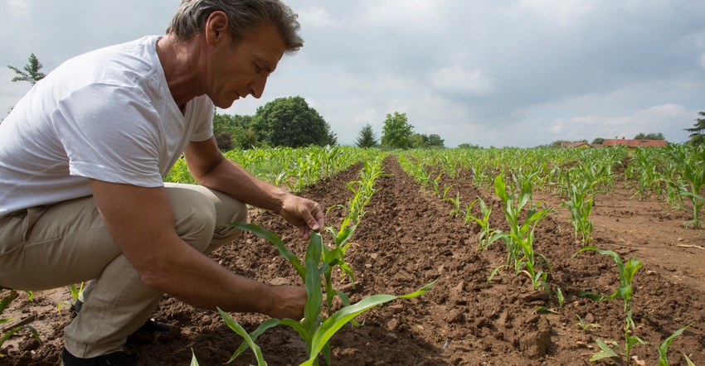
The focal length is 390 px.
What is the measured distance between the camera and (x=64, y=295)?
7.14 feet

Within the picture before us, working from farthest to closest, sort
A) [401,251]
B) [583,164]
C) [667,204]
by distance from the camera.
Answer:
[583,164] > [667,204] > [401,251]

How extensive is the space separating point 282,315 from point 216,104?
0.87 meters

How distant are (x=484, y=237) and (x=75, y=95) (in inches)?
110

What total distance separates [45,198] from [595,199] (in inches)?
226

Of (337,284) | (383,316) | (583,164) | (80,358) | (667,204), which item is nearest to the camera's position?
(80,358)

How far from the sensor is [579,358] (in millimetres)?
1527

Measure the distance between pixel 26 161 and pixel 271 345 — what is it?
1099 mm

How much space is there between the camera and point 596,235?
3244 mm

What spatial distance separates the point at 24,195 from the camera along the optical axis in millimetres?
1321

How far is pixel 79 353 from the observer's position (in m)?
1.32

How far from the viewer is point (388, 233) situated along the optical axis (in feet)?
11.2

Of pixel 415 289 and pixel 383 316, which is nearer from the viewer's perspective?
pixel 383 316

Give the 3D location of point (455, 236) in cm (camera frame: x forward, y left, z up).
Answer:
(321, -86, -44)

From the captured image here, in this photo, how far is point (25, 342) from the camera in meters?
1.62

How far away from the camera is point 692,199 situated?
346cm

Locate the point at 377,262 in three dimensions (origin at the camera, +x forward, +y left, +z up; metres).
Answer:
(2.63, -0.17, -0.54)

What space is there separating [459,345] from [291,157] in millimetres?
7154

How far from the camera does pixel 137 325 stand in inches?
56.1

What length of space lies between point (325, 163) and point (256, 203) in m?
5.68

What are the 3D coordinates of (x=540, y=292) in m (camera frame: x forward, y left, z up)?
(2.01, -0.98, -0.57)

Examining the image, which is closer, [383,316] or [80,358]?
[80,358]

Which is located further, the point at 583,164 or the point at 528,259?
the point at 583,164
